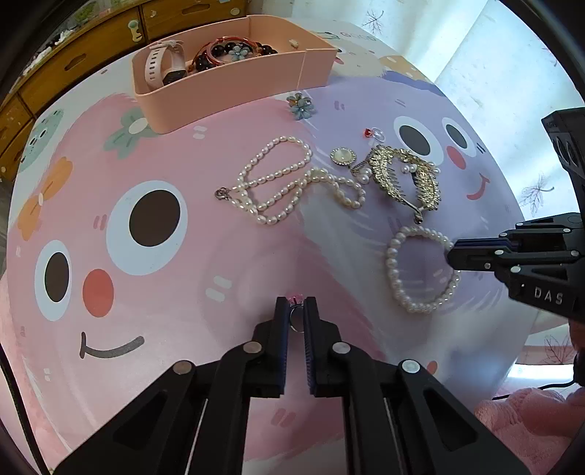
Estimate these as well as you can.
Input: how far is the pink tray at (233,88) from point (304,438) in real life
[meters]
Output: Approximately 0.265 meters
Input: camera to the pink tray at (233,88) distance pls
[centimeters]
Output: Approximately 14.6 centimeters
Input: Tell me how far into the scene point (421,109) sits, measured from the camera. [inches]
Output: Approximately 8.4 inches
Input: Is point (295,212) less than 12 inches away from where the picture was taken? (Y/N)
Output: Y
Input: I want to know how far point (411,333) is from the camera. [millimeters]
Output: Approximately 138 millimeters
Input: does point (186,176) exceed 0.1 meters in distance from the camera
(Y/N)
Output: Y
